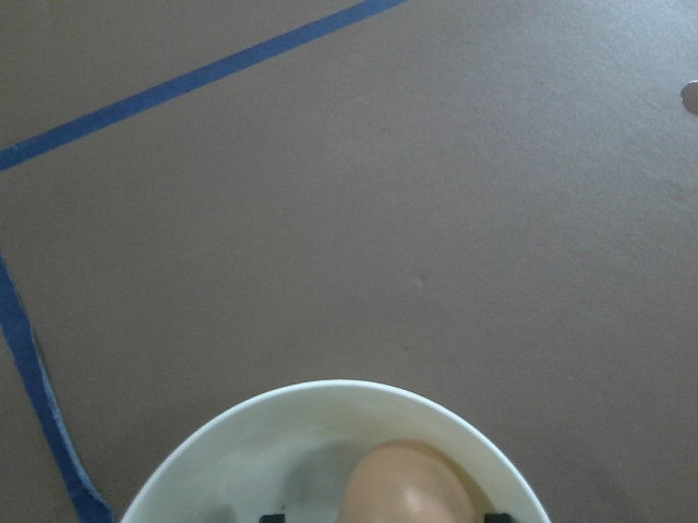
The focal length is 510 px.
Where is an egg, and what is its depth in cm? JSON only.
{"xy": [405, 484], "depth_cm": 15.1}
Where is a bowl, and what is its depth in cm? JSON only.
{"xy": [338, 385], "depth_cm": 16.4}
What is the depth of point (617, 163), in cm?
23.8
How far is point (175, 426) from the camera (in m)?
0.181
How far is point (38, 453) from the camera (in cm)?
17.4
